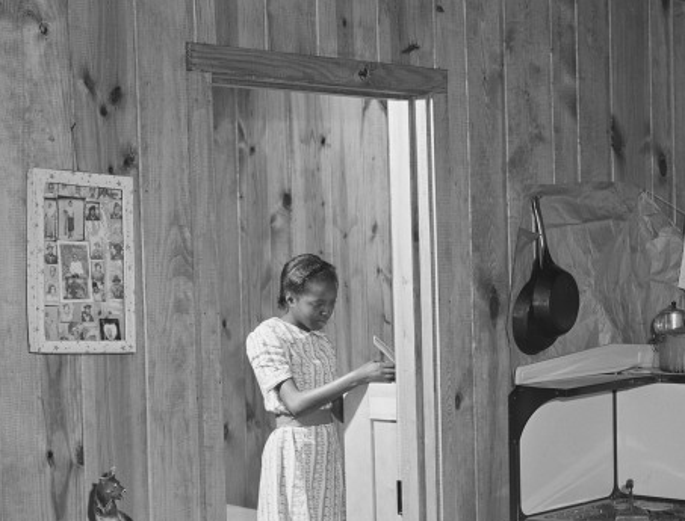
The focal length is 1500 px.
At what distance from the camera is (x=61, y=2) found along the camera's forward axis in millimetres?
3219

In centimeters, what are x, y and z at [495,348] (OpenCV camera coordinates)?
(44, 25, 427)

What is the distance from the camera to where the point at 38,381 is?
315 centimetres

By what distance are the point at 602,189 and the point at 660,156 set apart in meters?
0.42

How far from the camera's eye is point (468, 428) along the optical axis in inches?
164

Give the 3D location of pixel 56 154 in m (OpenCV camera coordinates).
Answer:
(-0.60, -0.22, 3.20)

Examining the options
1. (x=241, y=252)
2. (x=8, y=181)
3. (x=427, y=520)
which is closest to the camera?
(x=8, y=181)

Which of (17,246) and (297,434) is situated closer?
(17,246)

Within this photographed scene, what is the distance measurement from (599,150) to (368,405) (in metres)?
1.08

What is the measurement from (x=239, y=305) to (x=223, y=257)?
20 cm

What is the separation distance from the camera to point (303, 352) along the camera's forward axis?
15.7ft

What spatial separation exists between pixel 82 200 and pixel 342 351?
2474 millimetres

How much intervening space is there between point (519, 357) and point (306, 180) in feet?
5.02

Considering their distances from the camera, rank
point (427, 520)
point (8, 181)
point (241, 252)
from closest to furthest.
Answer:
point (8, 181) < point (427, 520) < point (241, 252)

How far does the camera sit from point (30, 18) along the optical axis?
3.17 metres

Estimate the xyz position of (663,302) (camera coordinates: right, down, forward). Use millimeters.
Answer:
(1057, 139, 4915)

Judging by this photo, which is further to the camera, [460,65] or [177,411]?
[460,65]

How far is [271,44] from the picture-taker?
3.65m

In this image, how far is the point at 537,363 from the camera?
14.4 ft

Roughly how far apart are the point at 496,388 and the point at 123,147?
4.78 feet

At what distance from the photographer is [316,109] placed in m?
5.60

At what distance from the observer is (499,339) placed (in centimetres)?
429

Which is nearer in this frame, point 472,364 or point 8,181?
point 8,181
